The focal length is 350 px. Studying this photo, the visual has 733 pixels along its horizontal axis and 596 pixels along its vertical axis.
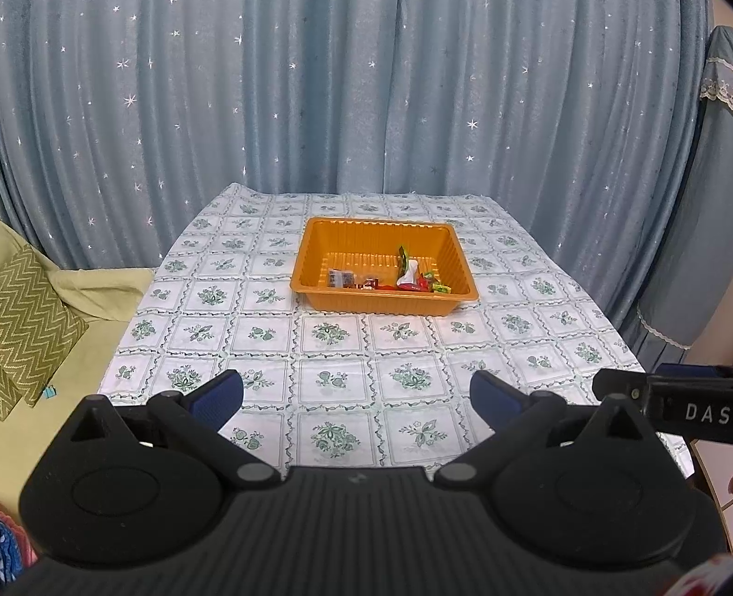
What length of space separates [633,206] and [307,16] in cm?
134.3

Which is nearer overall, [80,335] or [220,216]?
[220,216]

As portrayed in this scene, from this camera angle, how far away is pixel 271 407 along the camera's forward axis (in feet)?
1.29

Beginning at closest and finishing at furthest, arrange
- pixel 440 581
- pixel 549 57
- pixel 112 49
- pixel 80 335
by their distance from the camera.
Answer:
pixel 440 581 < pixel 112 49 < pixel 549 57 < pixel 80 335

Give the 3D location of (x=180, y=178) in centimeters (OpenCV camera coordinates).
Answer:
(-54.3, -34.8, 86.7)

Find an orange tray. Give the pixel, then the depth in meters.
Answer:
(315, 255), 0.598 meters

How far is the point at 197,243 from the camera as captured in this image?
672 millimetres

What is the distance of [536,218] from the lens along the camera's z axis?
1119mm

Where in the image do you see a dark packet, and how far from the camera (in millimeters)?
(341, 277), 567 millimeters

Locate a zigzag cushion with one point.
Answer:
(27, 315)

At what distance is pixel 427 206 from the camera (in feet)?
2.88

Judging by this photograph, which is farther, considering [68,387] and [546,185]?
[546,185]

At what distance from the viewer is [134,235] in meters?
0.94

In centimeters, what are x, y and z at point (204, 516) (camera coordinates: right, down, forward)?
(-2.7, 3.7, 4.5)

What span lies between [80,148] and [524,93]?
1.41 metres

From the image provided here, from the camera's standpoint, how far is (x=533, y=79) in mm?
822

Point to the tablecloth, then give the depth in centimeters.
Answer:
(348, 362), 46.1 centimeters

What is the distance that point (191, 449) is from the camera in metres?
0.07

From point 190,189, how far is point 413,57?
731 mm

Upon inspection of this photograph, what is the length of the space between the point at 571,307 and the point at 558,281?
0.265ft

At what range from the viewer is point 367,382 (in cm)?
43.5
